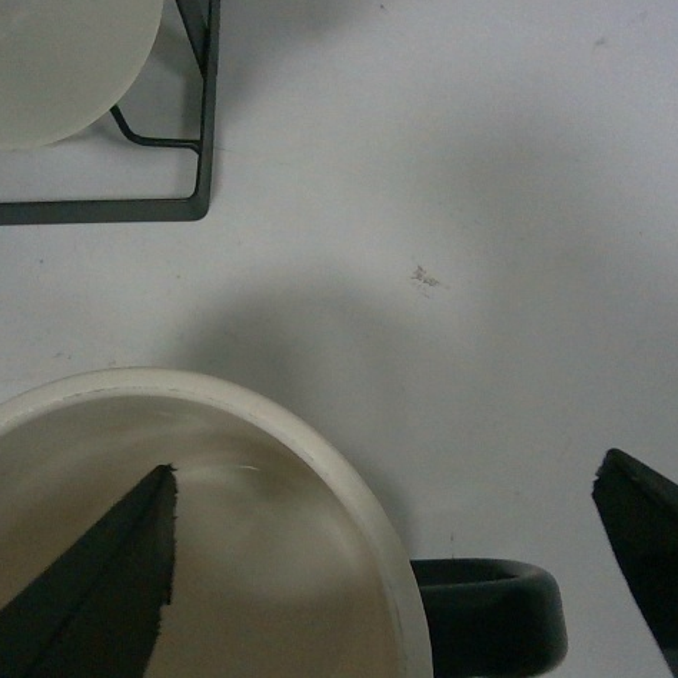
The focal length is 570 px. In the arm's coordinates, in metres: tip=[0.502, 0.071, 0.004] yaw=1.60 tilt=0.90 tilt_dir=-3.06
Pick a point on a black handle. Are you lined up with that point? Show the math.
Black handle: pixel (487, 614)
Spot straight below the gripper: (360, 469)
Error right in the image ≈ 0.021 m
Error up in the image ≈ -0.024 m
Image right, in the arm's axes = (cos(yaw), sin(yaw)) = (cos(1.60), sin(1.60)) = (-0.029, 1.000)
Image up, in the arm's axes = (-sin(yaw), cos(yaw)) = (-1.000, -0.029)
Move = error right × image right + error up × image up = 0.021 × (-0.029, 1.000) + (-0.024) × (-1.000, -0.029) = (0.023, 0.022) m
Goal = tip + move = (0.502, 0.071) + (0.023, 0.022) = (0.525, 0.093) m
Distance to move = √(0.023² + 0.022²) = 0.032 m
Lined up (within 0.02 m)? 0.032 ≥ 0.02, so no
